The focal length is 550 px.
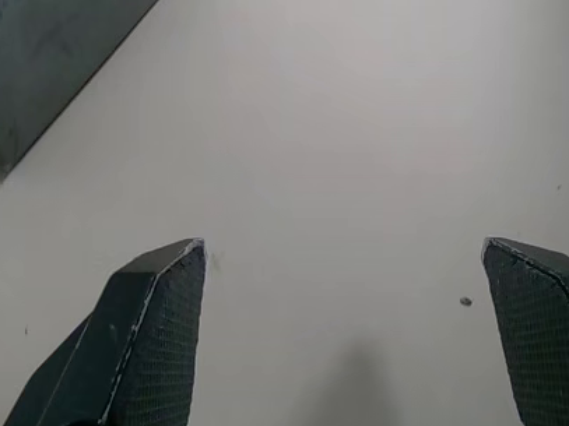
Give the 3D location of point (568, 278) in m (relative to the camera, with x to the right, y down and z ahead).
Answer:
(0.039, 0.009, 0.075)

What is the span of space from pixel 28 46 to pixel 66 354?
0.347 ft

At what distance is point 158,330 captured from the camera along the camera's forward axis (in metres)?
0.07

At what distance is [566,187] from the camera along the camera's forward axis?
0.15 m

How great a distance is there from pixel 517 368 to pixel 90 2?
14.7cm

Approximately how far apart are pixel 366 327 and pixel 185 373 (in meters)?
0.06

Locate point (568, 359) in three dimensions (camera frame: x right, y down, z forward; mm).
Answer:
(37, 19, 71)

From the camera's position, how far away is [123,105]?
0.565ft

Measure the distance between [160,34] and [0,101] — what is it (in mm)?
65

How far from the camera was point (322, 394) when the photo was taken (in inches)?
4.83

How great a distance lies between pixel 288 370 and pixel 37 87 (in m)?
0.10

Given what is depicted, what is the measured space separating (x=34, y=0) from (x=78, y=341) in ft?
0.35

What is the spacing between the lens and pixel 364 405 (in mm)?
121

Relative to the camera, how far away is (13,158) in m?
0.16

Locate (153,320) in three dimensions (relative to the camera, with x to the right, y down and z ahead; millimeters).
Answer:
(-17, 14, 74)

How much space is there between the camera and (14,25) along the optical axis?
13.6 centimetres

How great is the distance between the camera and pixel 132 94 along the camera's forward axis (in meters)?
0.17

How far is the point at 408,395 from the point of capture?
0.400 feet
